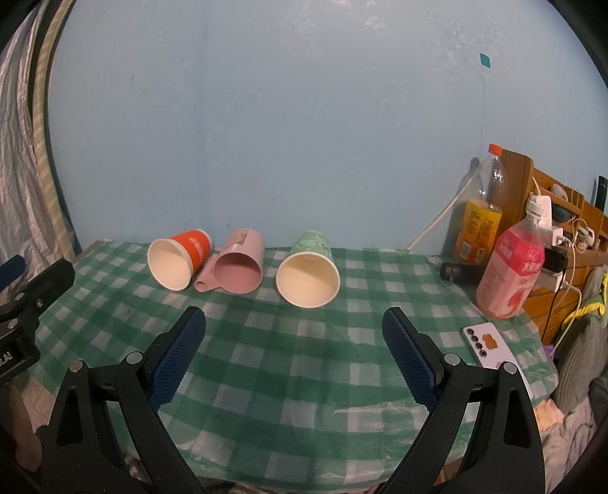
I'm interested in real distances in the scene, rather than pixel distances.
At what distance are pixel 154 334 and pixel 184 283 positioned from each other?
0.341 feet

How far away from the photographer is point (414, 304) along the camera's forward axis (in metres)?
0.329

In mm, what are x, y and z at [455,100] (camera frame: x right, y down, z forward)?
(312, -286, 310)

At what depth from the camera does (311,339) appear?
27.7cm

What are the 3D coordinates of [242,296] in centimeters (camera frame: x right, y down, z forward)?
(-7.9, 7.5, 34.5)

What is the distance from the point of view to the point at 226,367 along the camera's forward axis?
0.765ft

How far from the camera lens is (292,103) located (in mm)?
348

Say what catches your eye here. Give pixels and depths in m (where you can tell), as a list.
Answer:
- phone [491,348]
- patterned cup [309,269]: 0.363 m
- mug [239,268]: 0.380 m
- table [304,364]: 0.243 m

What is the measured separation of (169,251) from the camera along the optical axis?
1.129 ft

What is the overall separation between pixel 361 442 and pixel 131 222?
603 millimetres

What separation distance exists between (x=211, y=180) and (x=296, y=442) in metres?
0.433

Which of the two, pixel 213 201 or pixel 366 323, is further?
pixel 213 201

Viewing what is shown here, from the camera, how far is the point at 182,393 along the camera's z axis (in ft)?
0.632

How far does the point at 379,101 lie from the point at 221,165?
1.025ft

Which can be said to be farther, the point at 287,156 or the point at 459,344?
the point at 287,156

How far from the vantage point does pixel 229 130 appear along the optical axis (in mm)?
373

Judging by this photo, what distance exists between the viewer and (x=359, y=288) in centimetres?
37.1

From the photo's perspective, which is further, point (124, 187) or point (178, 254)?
point (124, 187)
